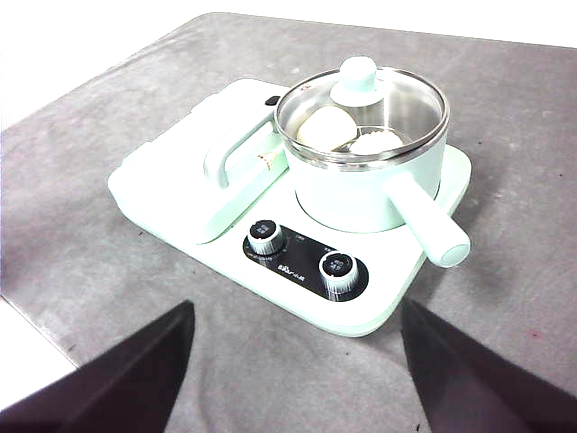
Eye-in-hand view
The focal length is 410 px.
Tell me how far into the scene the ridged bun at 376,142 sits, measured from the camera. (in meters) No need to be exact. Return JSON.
{"value_m": 0.39}
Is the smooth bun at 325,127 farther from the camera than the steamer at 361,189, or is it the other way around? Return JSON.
{"value": "smooth bun"}
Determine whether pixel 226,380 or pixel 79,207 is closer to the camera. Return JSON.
{"value": "pixel 226,380"}
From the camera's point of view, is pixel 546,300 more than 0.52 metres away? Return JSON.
{"value": false}
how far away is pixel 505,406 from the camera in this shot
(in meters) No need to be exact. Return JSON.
{"value_m": 0.07}
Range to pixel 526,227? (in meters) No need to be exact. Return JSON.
{"value_m": 0.43}
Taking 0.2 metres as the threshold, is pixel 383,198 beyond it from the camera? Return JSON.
{"value": true}
